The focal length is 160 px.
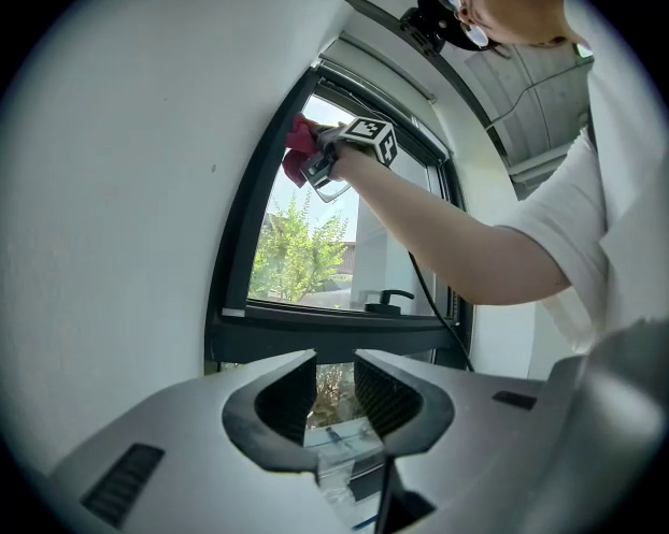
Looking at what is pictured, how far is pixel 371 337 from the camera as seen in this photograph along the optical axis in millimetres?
319

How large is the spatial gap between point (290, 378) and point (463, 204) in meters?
0.84

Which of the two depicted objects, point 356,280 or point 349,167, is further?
point 356,280

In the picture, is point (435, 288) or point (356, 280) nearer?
point (356, 280)

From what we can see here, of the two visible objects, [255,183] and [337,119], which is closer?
[255,183]

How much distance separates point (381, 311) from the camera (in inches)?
14.92

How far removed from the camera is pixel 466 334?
0.48m

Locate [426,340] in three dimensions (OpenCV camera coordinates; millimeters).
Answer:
(268, 213, 413)

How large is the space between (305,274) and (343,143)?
272mm

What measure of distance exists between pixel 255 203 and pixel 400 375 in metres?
0.28

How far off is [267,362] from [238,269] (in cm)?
17.0

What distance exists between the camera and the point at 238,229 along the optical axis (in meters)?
0.22

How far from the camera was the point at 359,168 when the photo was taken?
0.730 feet

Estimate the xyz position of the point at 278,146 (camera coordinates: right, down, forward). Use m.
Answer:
(-0.107, -0.231, 0.262)

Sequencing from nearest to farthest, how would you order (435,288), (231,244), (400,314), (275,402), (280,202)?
(275,402), (231,244), (280,202), (400,314), (435,288)

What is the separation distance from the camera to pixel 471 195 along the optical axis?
1.845ft

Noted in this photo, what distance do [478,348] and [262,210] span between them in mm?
775

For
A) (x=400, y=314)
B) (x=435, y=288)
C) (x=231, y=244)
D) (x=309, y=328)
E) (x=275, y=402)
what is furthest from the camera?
(x=435, y=288)

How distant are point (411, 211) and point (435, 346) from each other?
0.47m

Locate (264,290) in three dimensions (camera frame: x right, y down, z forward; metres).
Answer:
(-0.143, 0.048, 0.313)

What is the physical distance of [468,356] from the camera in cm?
45.2

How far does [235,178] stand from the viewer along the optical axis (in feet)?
0.56

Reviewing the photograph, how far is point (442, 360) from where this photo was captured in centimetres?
52.0
